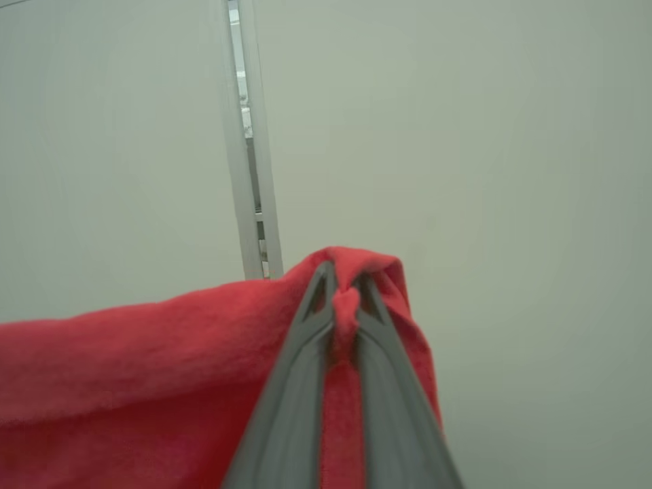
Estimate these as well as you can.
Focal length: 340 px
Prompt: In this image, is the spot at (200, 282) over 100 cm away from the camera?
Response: no

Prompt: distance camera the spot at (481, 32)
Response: Relative to the camera, the spot at (481, 32) sits at a depth of 58.1 cm.

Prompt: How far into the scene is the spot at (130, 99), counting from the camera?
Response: The range from the camera to the spot at (130, 99) is 69.6 cm.

